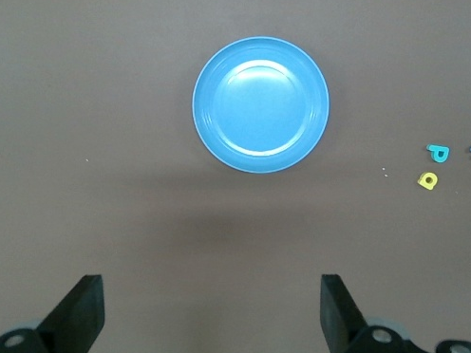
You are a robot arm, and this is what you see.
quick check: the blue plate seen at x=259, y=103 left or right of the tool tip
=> Right
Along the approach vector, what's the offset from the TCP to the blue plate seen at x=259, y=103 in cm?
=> 39.6 centimeters
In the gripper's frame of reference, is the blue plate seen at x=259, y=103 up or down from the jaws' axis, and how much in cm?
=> 8.7 centimeters up
